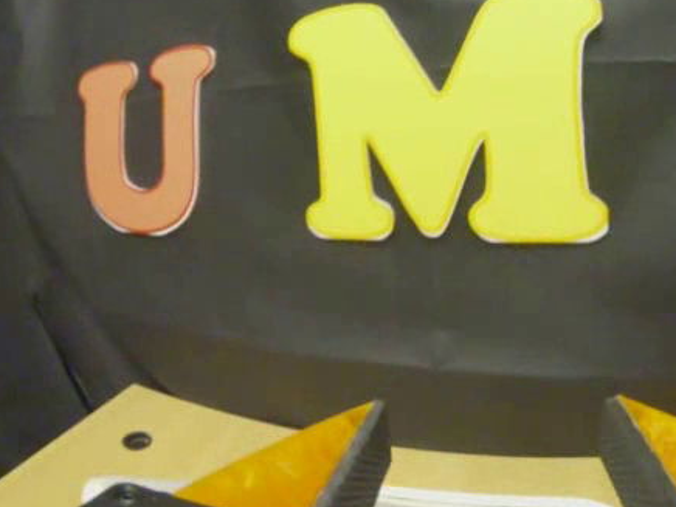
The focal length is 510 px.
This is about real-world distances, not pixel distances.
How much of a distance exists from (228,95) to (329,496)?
588 mm

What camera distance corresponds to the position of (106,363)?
92.3 cm

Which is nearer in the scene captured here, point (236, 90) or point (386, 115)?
point (386, 115)

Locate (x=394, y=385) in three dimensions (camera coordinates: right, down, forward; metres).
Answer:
(0.063, 0.190, 0.614)

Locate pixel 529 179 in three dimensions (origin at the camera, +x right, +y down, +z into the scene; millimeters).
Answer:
(186, -82, 457)

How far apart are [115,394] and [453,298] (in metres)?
0.796

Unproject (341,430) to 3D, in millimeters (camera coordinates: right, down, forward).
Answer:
(-2, 58, 137)

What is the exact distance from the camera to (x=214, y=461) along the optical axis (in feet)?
2.258

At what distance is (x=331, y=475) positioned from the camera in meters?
0.111

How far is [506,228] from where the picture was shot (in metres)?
0.486

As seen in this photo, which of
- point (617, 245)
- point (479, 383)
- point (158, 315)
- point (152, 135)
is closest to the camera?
point (617, 245)

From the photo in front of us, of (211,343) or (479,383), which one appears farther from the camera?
(211,343)

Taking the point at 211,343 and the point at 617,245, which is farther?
the point at 211,343

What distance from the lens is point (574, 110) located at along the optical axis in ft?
1.354

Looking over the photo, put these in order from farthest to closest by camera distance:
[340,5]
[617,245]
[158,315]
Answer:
1. [158,315]
2. [340,5]
3. [617,245]

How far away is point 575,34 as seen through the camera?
38.8 centimetres

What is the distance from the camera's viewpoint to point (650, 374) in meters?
0.458

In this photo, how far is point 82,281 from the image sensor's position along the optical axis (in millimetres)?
849

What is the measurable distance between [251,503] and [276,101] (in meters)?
0.539

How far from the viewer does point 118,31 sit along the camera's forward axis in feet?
2.204

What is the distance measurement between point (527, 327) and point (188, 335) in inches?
19.91

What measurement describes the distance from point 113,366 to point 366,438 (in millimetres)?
940

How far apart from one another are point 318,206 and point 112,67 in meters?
0.451
